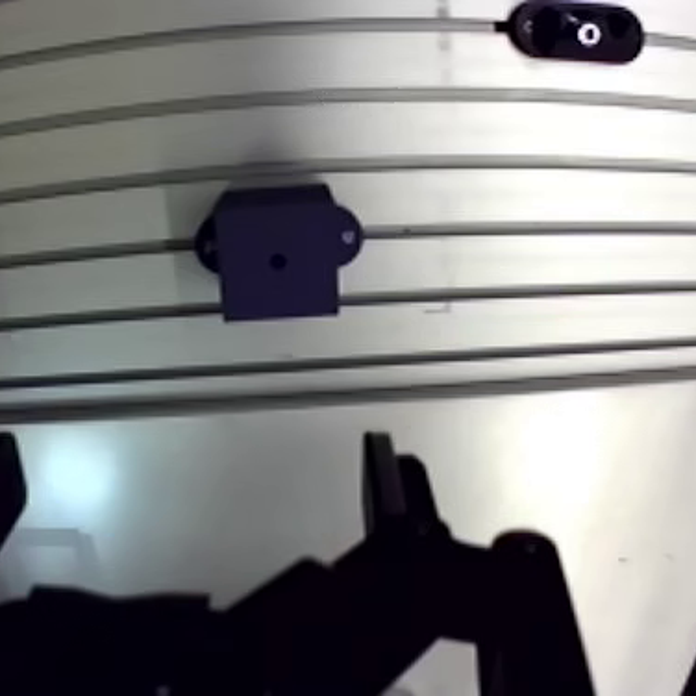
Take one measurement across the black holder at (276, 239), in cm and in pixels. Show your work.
True size ≈ 11.3 cm
Opposite edges: (199, 257), (360, 247)
Apparent size = √((360 − 199)² + (257 − 247)²) = 161 px
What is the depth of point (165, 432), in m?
0.55
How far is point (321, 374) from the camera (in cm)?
54.9
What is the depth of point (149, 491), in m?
0.57
